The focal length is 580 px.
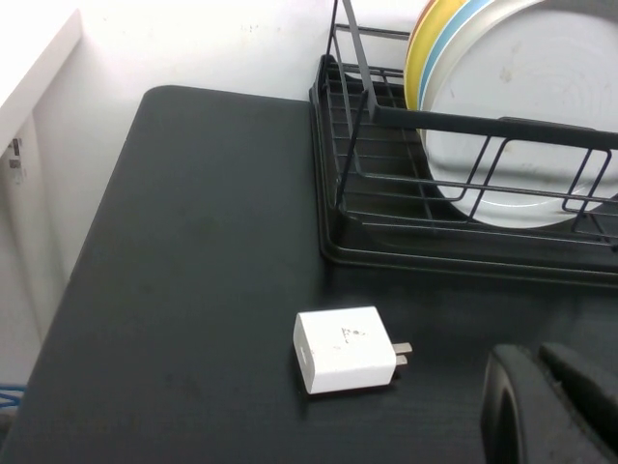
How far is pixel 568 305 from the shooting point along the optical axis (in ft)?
1.546

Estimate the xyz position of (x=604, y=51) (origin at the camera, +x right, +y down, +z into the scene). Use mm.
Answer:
(234, -148, 459)

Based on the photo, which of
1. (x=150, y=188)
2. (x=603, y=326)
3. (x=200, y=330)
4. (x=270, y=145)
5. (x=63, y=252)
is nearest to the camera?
(x=200, y=330)

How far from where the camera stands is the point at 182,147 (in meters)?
0.581

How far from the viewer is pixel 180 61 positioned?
2.305 feet

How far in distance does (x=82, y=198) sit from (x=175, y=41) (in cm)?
27.3

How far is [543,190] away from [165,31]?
17.80 inches

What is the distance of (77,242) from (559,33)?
0.702 m

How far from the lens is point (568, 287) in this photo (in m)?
0.488

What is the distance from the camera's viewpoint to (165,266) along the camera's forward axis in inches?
17.52

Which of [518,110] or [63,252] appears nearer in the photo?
[518,110]

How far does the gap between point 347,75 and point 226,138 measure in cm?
18.9

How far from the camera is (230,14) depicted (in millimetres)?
670

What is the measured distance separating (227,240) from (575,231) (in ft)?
0.995

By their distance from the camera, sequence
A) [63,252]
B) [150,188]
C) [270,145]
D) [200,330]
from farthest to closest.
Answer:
[63,252]
[270,145]
[150,188]
[200,330]

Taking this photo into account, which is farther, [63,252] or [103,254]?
[63,252]

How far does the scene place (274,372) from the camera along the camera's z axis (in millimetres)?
382

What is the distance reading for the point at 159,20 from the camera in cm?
67.2

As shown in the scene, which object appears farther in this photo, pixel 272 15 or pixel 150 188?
pixel 272 15

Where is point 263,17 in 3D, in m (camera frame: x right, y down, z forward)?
(-0.049, -0.255, 0.672)

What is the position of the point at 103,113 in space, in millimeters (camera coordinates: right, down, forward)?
(-255, -160, 742)

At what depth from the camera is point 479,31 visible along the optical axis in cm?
42.9

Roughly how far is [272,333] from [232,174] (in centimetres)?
20.0
